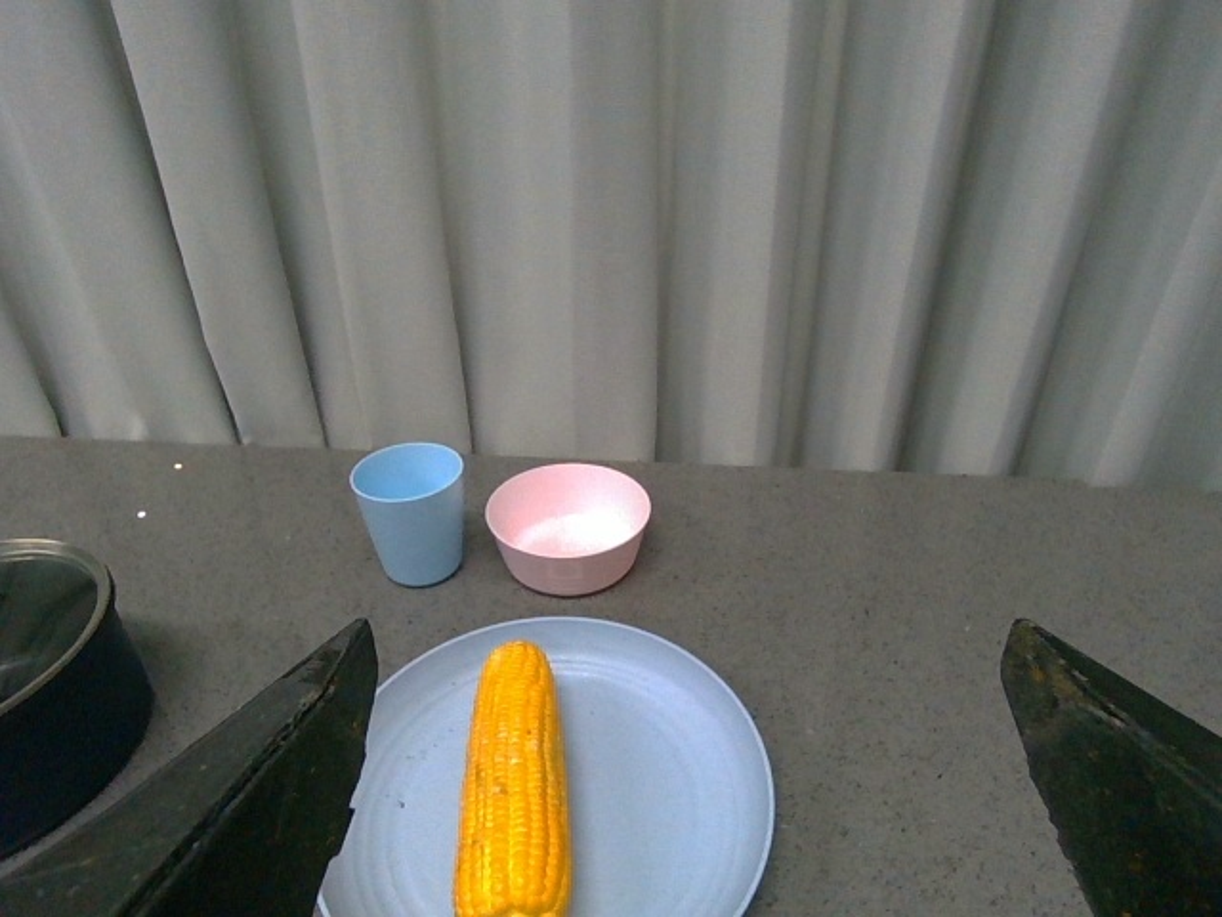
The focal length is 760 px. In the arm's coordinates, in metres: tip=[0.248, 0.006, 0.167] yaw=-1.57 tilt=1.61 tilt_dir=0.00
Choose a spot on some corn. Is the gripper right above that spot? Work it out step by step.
Corn: pixel (516, 860)
Going straight down, the gripper lands: below the image
Gap right in the image ≈ -0.054 m
Gap up in the image ≈ 0.124 m
Image right, in the arm's axes = (cos(yaw), sin(yaw)) = (cos(-1.57), sin(-1.57)) = (0.001, -1.000)
Image up, in the arm's axes = (-sin(yaw), cos(yaw)) = (1.000, 0.001)
Move = gap right · image right + gap up · image up = -0.054 · (0.001, -1.000) + 0.124 · (1.000, 0.001) = (0.124, 0.054) m
Target = tip + move = (0.248, 0.006) + (0.124, 0.054) = (0.372, 0.060) m
Distance to move = √(0.124² + 0.054²) = 0.135 m
Lined up (within 0.02 m)? 0.135 ≥ 0.02, so no
